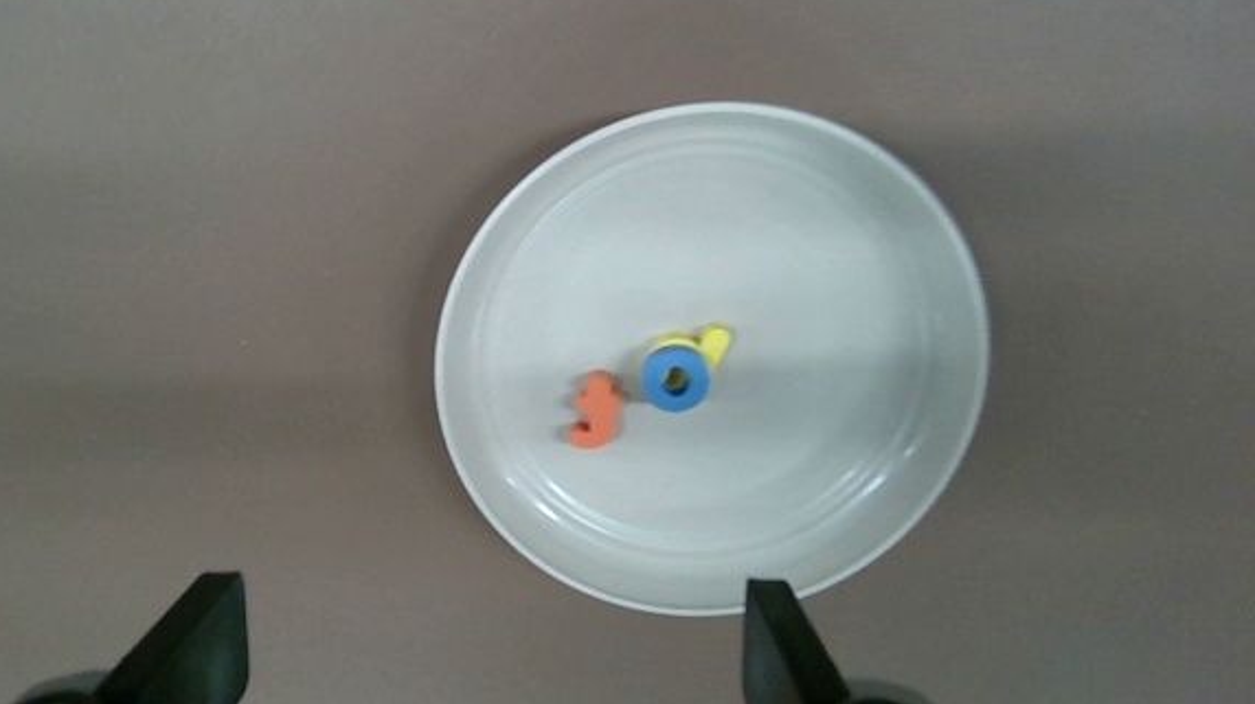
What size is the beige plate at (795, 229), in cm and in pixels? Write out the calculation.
True size ≈ 19.7 cm
Opposite edges: (435, 359), (988, 359)
Apparent size = 988 - 435 = 553 px
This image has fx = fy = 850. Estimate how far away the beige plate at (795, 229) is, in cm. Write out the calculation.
Distance = focal length * true size / apparent size = 850 * 19.7 / 553 = 30.3 cm
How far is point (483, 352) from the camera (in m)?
0.316
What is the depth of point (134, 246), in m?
0.322
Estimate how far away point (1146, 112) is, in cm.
30.2
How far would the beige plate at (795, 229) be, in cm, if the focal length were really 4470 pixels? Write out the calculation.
Distance = focal length * true size / apparent size = 4470 * 19.7 / 553 = 159.2 cm
